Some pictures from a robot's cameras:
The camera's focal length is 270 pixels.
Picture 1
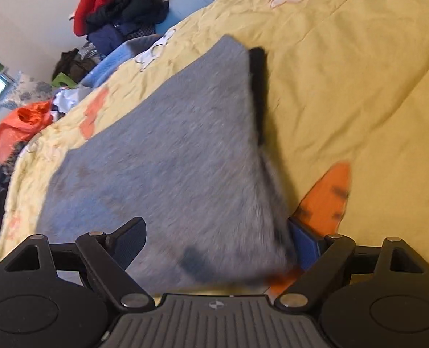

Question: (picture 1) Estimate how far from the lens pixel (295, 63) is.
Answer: 22 cm.

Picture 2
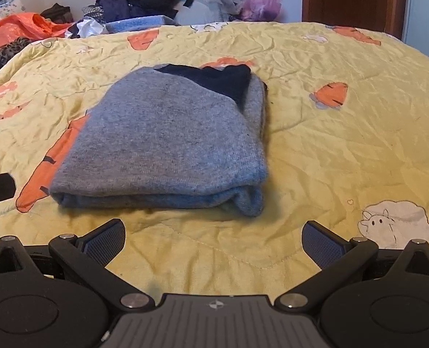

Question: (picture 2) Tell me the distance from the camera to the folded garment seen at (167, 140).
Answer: 25 cm.

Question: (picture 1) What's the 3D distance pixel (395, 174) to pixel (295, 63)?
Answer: 14 cm.

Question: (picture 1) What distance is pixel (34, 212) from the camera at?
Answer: 49 cm.

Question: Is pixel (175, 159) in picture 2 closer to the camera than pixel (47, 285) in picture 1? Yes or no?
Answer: No.

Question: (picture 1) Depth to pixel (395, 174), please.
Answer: 12 cm.

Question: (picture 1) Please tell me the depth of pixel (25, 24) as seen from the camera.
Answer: 198 cm.

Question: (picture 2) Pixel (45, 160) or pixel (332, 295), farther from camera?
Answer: Pixel (45, 160).

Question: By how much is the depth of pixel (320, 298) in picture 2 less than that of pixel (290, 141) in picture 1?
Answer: 12 cm.

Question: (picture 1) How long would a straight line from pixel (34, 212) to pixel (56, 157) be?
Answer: 14 cm.

